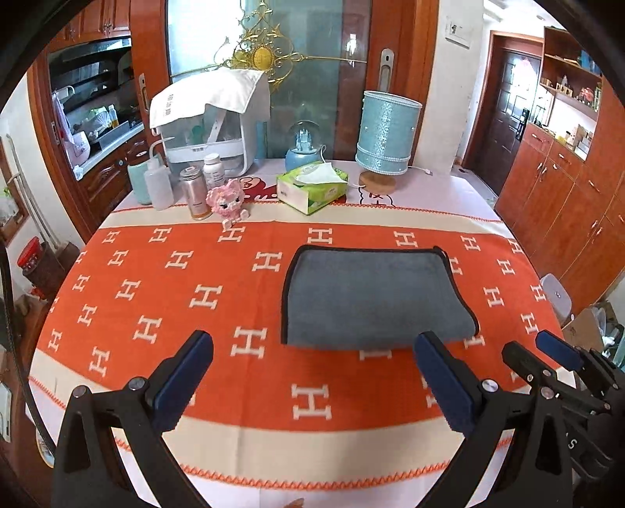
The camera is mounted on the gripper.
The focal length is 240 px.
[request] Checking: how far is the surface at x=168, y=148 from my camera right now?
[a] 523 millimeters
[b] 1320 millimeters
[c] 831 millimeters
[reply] a
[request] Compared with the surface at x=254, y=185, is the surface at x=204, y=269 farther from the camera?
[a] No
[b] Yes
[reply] a
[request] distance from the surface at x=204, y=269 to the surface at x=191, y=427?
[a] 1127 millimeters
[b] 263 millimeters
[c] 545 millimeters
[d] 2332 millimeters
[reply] b
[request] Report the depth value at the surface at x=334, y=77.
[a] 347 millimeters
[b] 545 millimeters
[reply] b
